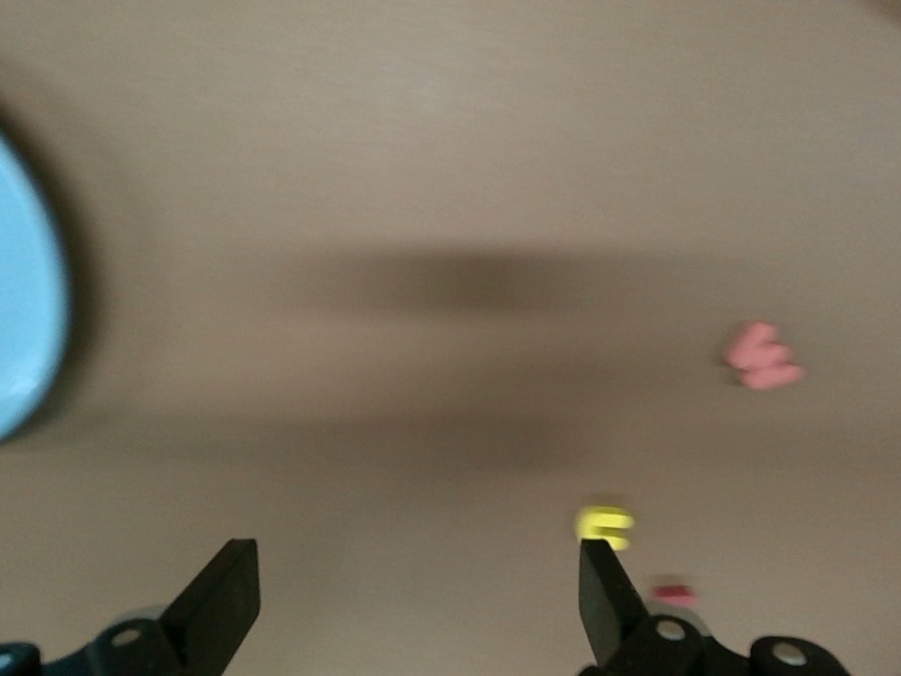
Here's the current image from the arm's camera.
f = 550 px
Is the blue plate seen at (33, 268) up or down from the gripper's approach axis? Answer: up
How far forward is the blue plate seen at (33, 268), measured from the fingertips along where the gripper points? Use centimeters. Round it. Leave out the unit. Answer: 9
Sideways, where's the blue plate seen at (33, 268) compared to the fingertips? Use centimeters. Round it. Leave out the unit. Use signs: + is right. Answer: -18
